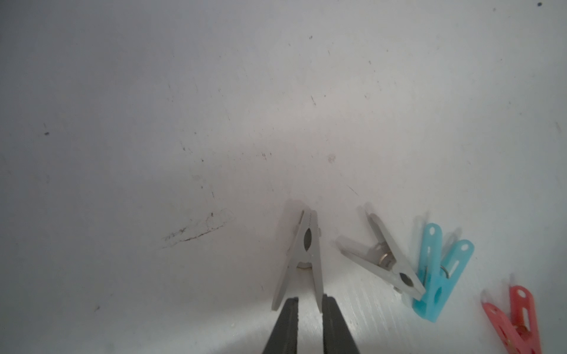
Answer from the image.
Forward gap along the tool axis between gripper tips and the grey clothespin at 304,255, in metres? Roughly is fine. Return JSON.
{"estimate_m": 0.03}
